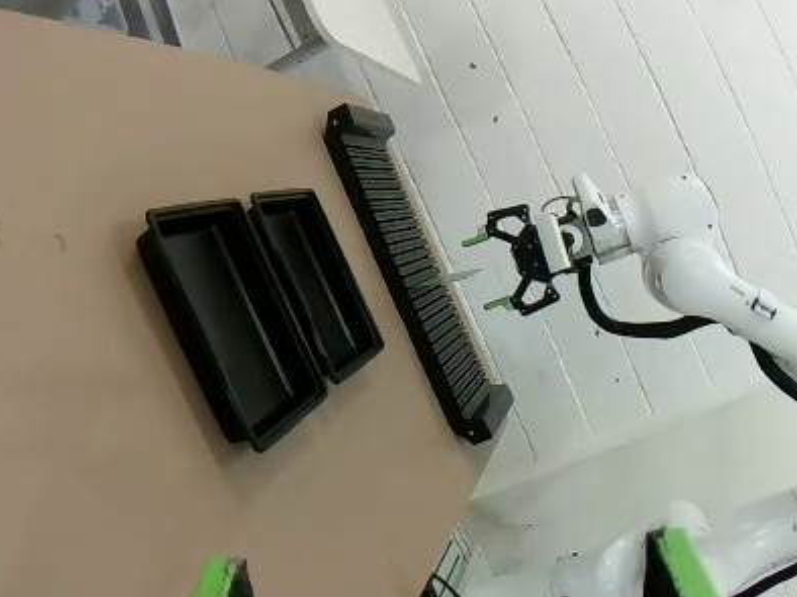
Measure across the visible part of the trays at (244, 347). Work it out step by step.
Physical size: about 19.1 cm
Edges: (180, 206), (285, 434)
Size in pixels = sqrt((285 - 180)^2 + (434 - 206)^2) = 251 px
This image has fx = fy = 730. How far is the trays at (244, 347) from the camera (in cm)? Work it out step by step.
Distance from the camera = focal length * physical size / size in pixels = 730 * 19.1 / 251 = 55.5 cm
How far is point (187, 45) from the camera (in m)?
2.194
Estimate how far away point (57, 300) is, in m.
0.399
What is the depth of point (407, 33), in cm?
205.0
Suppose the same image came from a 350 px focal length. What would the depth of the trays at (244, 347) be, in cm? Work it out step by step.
Distance from the camera = focal length * physical size / size in pixels = 350 * 19.1 / 251 = 26.6 cm
